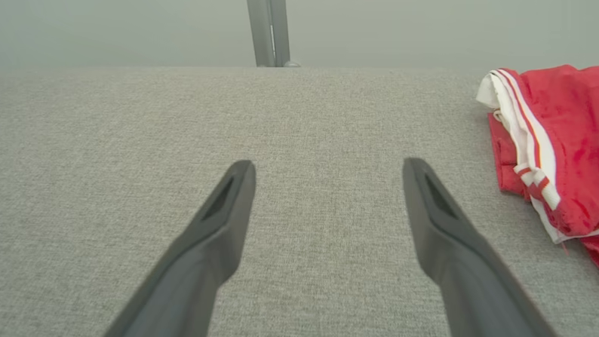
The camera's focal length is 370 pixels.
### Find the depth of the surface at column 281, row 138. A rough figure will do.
30 centimetres

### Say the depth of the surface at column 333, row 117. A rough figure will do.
32 centimetres

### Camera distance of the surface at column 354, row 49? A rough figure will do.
67 centimetres

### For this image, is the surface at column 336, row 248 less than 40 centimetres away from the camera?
Yes

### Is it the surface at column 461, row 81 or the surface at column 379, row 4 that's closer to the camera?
The surface at column 461, row 81

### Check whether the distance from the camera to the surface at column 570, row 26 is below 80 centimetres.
Yes

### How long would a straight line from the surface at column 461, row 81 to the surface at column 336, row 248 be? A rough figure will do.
25 centimetres

